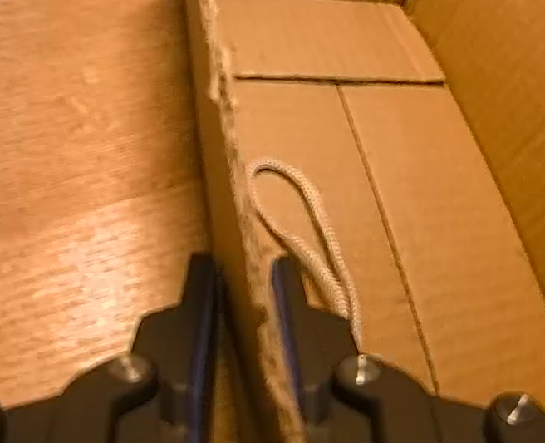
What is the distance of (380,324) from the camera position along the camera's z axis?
0.145m

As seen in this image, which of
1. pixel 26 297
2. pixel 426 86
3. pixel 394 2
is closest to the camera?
pixel 26 297

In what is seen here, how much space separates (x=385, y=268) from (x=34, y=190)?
0.108 metres

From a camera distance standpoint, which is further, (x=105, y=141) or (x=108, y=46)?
(x=108, y=46)

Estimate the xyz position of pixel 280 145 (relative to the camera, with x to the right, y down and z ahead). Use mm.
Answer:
(3, -25, 169)

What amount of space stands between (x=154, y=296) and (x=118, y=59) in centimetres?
9.1

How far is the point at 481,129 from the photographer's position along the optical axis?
19.1 centimetres

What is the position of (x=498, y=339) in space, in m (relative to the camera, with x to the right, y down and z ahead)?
(0.072, 0.040, 0.151)

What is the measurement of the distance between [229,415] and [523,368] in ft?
0.311

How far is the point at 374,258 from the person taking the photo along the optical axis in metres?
0.156

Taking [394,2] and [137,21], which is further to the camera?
[394,2]

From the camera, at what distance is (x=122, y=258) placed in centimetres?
13.6

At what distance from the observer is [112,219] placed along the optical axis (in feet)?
0.464

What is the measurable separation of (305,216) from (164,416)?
0.092 m

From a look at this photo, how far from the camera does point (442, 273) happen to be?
0.521ft

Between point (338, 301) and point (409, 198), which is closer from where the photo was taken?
point (338, 301)

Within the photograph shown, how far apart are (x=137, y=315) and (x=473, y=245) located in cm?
11.2

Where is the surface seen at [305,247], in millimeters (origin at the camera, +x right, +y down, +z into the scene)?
(10, 8, 151)

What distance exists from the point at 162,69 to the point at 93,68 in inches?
1.00

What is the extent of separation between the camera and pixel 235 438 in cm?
12.0

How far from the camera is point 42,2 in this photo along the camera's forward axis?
17.7cm

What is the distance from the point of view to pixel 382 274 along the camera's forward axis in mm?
154

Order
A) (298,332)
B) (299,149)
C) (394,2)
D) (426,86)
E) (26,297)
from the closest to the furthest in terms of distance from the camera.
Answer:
(298,332), (26,297), (299,149), (426,86), (394,2)
